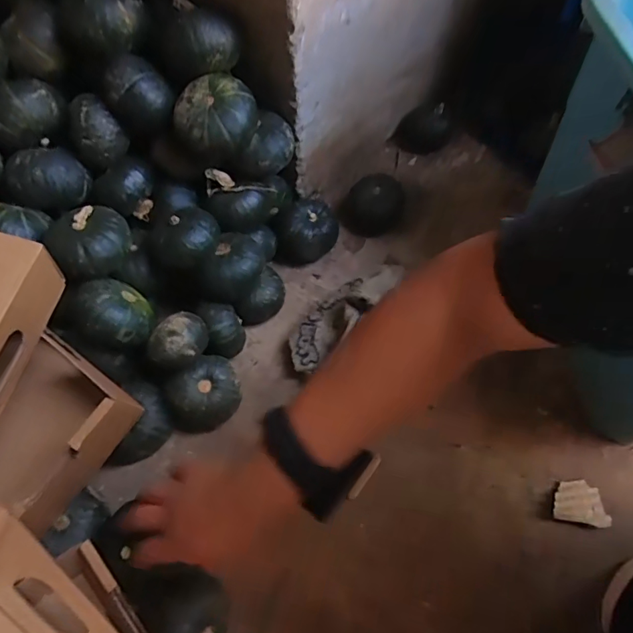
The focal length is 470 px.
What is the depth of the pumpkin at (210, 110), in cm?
52.3
